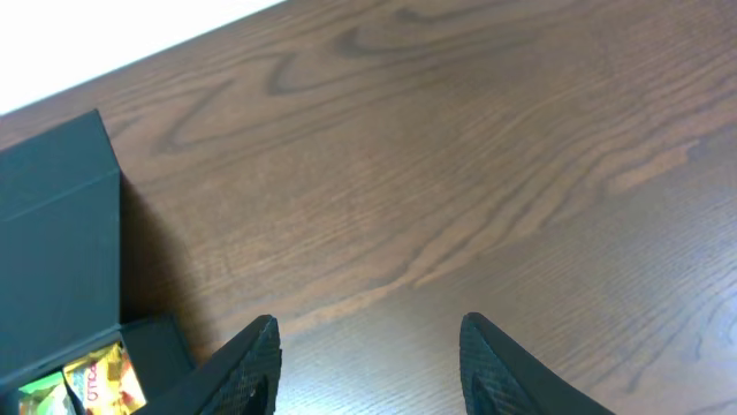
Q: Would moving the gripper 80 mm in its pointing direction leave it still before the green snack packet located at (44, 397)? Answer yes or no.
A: yes
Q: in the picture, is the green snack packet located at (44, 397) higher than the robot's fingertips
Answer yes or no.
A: no
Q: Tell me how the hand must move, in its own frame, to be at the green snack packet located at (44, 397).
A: left by 29.3 cm / down by 22.7 cm / forward by 16.1 cm
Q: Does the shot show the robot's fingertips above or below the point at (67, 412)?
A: above
